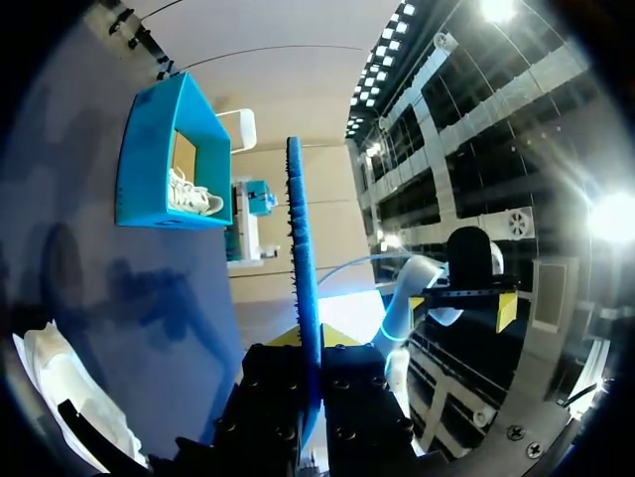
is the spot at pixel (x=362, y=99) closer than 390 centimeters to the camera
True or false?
False
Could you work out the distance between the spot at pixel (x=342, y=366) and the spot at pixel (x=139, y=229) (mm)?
472 millimeters
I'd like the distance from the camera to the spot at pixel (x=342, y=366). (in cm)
6.3 centimeters
